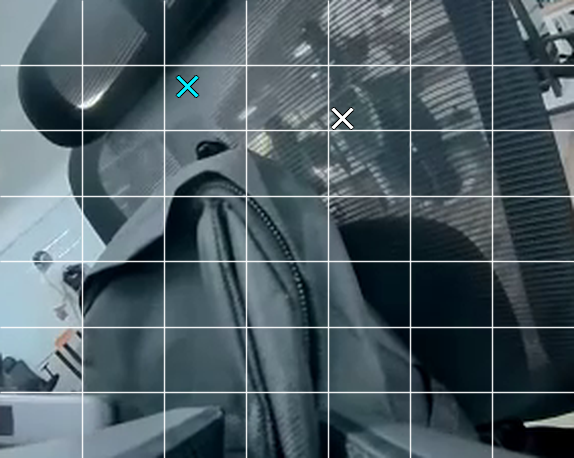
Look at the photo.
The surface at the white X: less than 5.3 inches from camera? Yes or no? no
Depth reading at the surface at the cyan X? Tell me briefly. Along the camera's viewing axis, the surface at the cyan X is 11.3 inches out.
